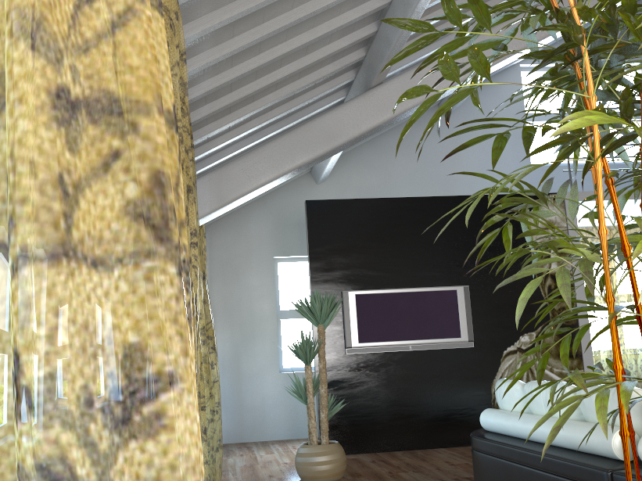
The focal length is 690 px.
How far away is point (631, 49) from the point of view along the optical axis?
1.44 m

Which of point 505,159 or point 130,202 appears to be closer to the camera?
point 505,159

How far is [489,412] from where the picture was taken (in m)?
3.81

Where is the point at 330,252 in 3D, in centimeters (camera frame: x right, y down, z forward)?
(10, 12, 721)

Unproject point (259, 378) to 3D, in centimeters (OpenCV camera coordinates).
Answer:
(-76, 170, 852)

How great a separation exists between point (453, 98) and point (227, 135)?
4.55 meters

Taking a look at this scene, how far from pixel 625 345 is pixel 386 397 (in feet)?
24.0

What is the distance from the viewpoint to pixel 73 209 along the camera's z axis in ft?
35.5

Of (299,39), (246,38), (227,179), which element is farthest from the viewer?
(227,179)

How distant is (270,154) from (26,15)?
703 cm

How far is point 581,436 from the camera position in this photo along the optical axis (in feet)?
9.55

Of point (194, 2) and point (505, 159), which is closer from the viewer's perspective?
point (194, 2)

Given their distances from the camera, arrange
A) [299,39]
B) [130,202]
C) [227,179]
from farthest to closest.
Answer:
[130,202]
[227,179]
[299,39]

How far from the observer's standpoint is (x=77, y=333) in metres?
11.2

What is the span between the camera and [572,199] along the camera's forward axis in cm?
183

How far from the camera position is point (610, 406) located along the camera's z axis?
2848mm

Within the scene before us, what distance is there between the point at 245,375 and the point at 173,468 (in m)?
5.70

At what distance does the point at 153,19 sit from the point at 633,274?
505 inches

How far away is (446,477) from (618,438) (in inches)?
115

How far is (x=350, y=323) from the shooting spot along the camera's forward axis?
706cm

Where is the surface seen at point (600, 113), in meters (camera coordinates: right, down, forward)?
(0.47, -0.21, 1.18)

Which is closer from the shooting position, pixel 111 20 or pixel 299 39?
pixel 299 39

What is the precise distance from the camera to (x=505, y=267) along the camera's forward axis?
7.45 m
